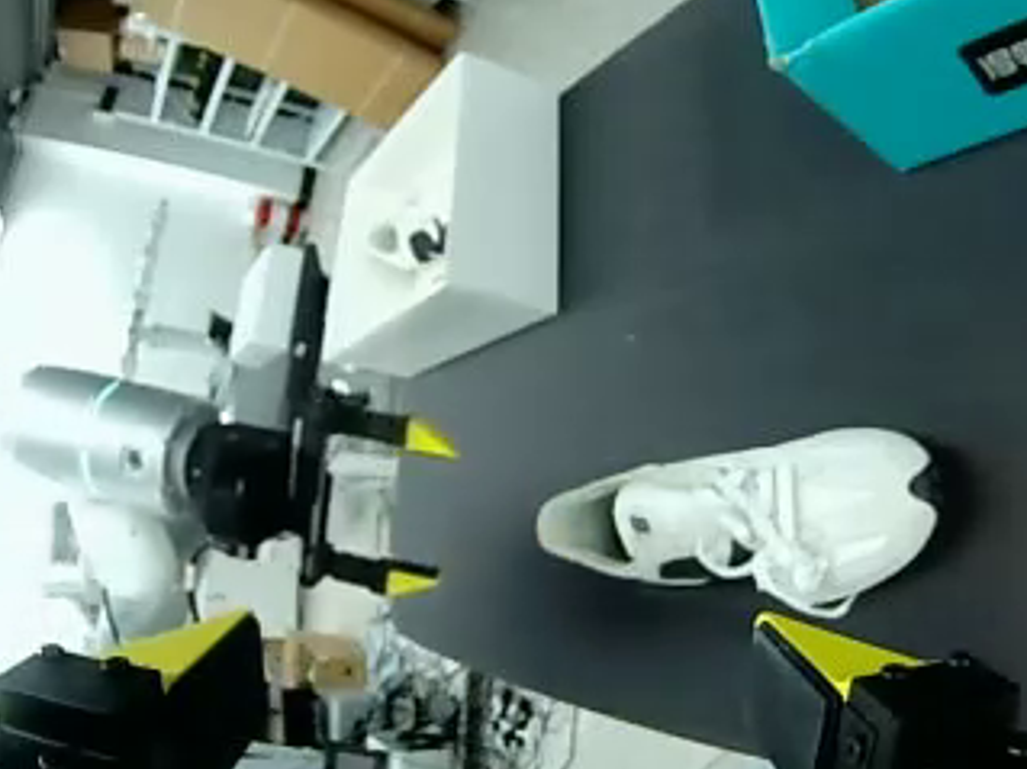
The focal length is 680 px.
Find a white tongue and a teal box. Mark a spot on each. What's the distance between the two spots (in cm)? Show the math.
White tongue: pixel (668, 526), depth ≈ 42.9 cm
Teal box: pixel (1015, 27), depth ≈ 24.5 cm
Offset across the image ≈ 32.1 cm
Depth offset = 42.9 − 24.5 = 18.4 cm
Straight-line distance = √(offset across the image² + depth offset²) = √(32.1² + 18.4²) = 37.0 cm
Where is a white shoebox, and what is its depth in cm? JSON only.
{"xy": [465, 159], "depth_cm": 70.1}
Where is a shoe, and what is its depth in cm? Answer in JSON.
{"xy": [822, 513], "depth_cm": 36.4}
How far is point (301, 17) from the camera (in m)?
3.086
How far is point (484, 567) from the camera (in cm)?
78.4
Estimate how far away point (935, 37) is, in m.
0.272
